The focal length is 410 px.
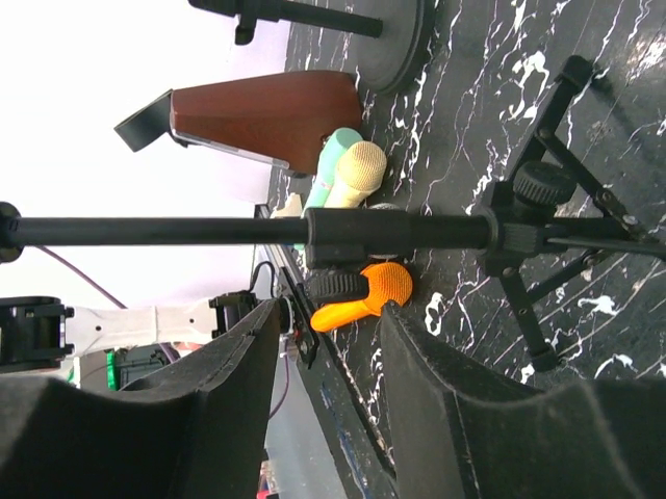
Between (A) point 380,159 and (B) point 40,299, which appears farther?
(B) point 40,299

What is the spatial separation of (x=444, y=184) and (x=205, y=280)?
768 mm

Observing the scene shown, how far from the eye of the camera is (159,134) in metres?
0.559

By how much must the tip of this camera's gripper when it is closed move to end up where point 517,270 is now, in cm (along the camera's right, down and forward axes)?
(8.9, -1.2, 4.4)

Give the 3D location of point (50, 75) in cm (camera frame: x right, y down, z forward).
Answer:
(-45.3, -28.5, 64.5)

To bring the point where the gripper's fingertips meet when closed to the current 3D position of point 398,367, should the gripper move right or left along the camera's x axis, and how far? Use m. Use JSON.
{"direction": "right", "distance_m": 0.018}

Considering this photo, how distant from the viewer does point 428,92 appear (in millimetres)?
352

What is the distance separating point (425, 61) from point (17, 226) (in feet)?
1.070

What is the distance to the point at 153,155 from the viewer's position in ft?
2.525

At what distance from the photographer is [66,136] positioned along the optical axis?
701 mm

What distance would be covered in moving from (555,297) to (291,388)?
1.946 feet

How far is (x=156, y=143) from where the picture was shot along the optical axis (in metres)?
0.760

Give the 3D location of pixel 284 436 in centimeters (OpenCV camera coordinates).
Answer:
(-9.9, 36.7, 81.7)

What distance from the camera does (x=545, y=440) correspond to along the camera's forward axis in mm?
40

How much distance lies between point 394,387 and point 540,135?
0.155 metres

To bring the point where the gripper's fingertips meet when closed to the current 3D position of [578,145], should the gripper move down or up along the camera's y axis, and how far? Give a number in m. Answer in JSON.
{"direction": "up", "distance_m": 0.082}

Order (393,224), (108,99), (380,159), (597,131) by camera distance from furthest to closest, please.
(108,99), (380,159), (597,131), (393,224)

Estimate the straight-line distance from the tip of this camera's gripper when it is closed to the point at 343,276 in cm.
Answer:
2.5

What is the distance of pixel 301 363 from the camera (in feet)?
2.289

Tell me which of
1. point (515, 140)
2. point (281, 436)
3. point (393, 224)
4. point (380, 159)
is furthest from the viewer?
point (281, 436)

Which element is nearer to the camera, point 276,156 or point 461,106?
point 461,106

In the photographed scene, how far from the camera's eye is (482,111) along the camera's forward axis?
11.62 inches

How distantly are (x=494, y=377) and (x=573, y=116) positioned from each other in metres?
0.213

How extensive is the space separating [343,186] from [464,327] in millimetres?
182

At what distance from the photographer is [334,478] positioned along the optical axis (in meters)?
0.584

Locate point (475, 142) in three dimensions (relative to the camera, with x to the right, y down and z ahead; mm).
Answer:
(106, -83, 304)

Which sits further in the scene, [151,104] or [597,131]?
[151,104]
